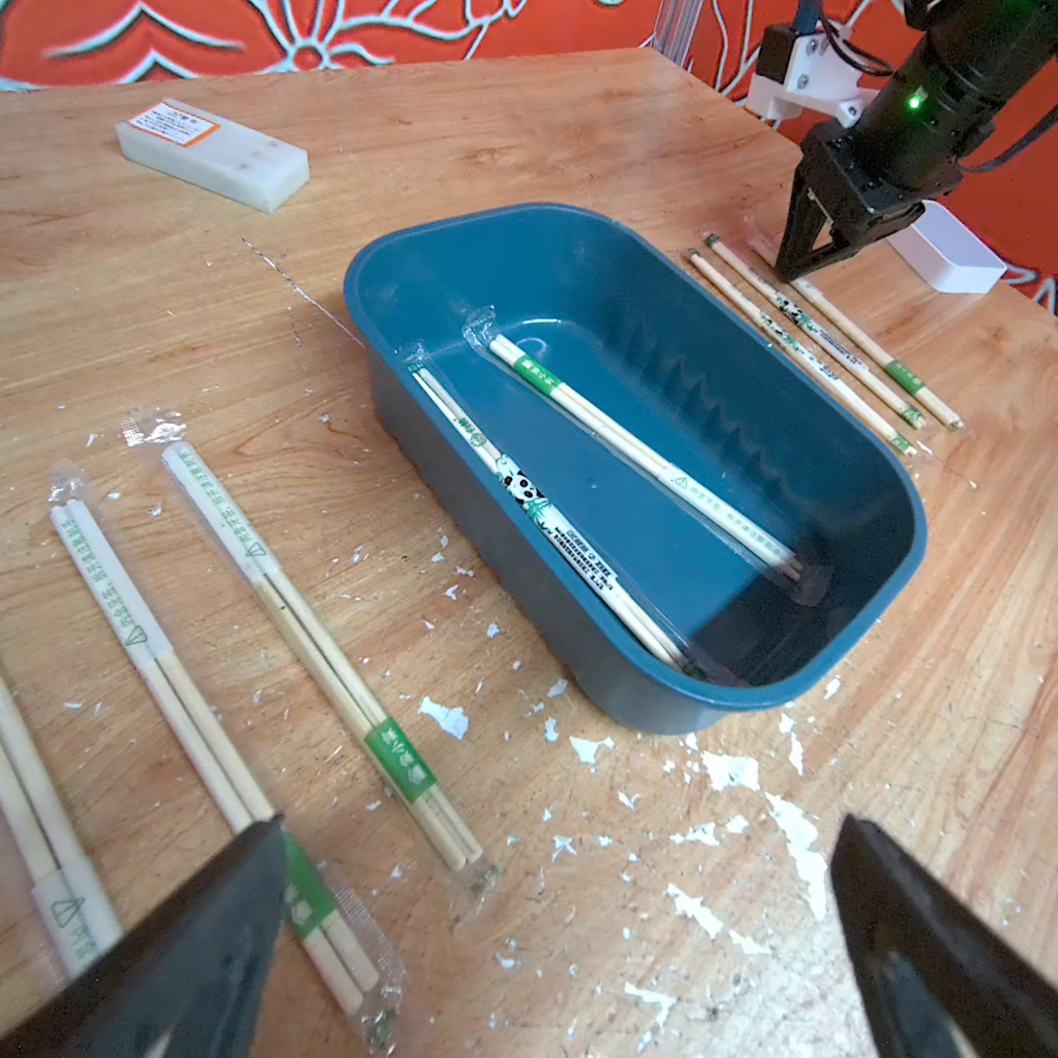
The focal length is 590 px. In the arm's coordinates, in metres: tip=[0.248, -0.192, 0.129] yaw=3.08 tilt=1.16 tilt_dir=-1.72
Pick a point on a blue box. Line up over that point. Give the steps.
Blue box: at (600, 306)
Where the gripper would land: (478, 933)
Gap right in the picture: about 0.045 m
Gap up in the picture: about 0.274 m
Picture right, in the arm's axes = (cos(yaw), sin(yaw)) = (cos(3.08), sin(3.08)) = (-0.998, 0.062)
Picture up, in the arm's axes = (-sin(yaw), cos(yaw)) = (-0.062, -0.998)
Move = gap right * picture right + gap up * picture up = 0.045 * (-0.998, 0.062) + 0.274 * (-0.062, -0.998) = (-0.062, -0.271) m
New position = tip + move = (0.248, -0.192) + (-0.062, -0.271) = (0.186, -0.463) m
Length of the move = sqrt((-0.062)^2 + (-0.271)^2) = 0.278 m
Lined up already (within 0.02 m)? 0.278 >= 0.02, so no
